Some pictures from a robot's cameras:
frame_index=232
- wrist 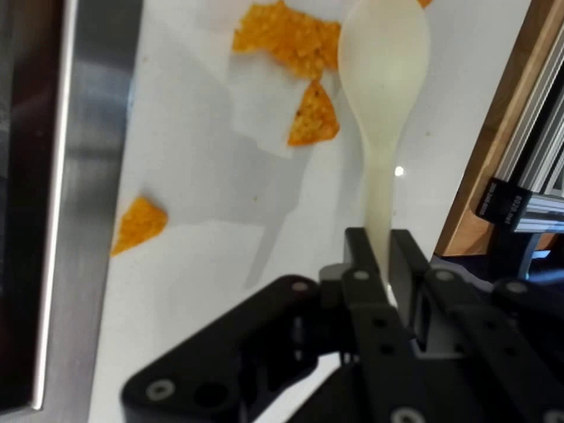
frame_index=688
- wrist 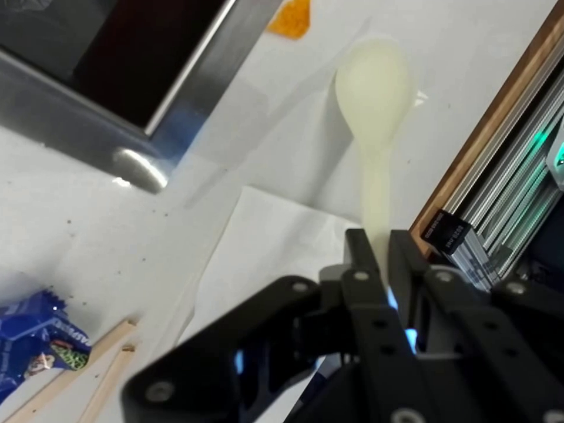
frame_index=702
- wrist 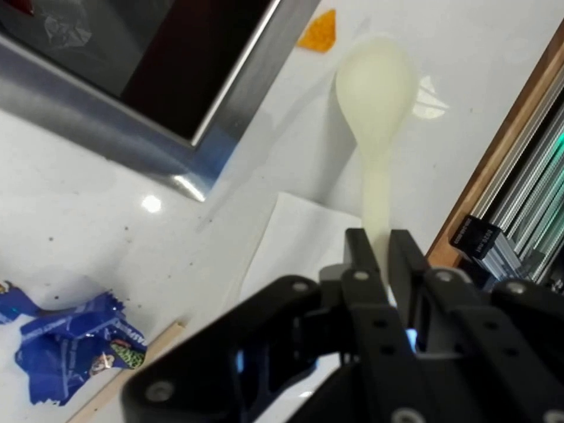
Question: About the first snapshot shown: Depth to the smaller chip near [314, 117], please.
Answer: 0.171 m

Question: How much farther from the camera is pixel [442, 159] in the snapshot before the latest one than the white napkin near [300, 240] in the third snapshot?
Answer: 0.080 m

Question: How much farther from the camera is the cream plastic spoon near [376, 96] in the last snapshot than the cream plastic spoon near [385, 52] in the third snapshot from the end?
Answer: 0.031 m

